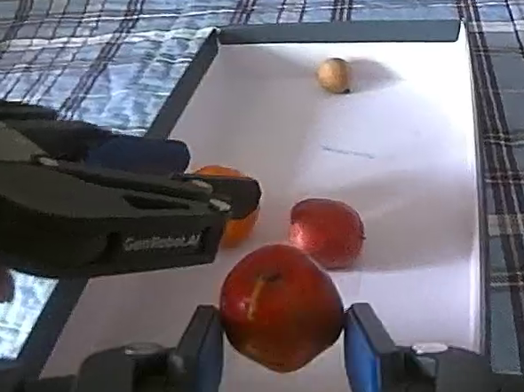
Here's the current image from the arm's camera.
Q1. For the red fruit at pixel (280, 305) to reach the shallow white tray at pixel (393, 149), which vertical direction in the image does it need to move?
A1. up

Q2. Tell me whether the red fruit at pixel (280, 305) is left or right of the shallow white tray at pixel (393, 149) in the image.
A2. left

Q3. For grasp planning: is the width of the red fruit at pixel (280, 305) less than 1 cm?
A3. no

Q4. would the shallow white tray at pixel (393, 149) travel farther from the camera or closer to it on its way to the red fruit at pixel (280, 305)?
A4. closer

